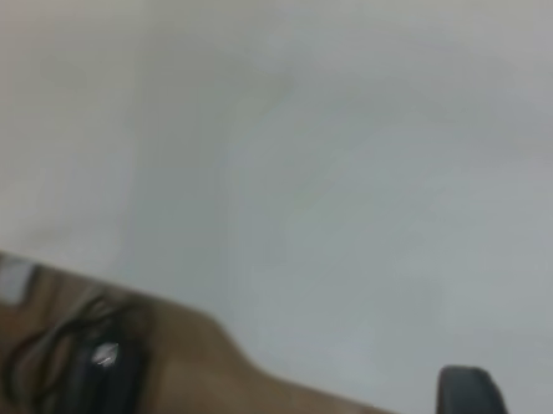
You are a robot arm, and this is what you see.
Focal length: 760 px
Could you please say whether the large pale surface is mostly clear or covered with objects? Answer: The large pale surface is mostly clear.
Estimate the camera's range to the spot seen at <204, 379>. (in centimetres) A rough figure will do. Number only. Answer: 143
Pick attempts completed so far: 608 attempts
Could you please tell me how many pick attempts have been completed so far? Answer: So far, 608 attempts have been completed.
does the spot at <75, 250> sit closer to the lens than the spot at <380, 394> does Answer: No.
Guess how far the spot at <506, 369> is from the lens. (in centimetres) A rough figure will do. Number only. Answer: 41
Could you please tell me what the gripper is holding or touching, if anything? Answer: Nothing that can be seen
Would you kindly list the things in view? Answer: Pale smooth surface, brown surface, black object, dark cable, small whitish object, dark rounded tip at the bottom edge
